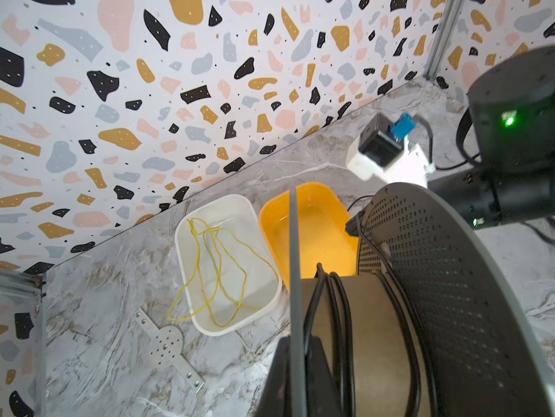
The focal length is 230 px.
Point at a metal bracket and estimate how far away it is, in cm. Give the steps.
Pixel: (167, 341)
Edges: (149, 358), (183, 343)
Span in pixels = sqrt((183 - 149)^2 + (358 - 343)^2) = 37 px
Physical span: about 6.4 cm
Distance = focal length * physical span / span in pixels = 230 * 6.4 / 37 = 39.8 cm
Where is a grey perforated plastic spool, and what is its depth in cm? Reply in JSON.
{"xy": [493, 378], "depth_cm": 7.4}
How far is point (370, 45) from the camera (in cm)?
57.6
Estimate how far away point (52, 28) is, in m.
0.308
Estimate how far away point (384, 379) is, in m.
0.104
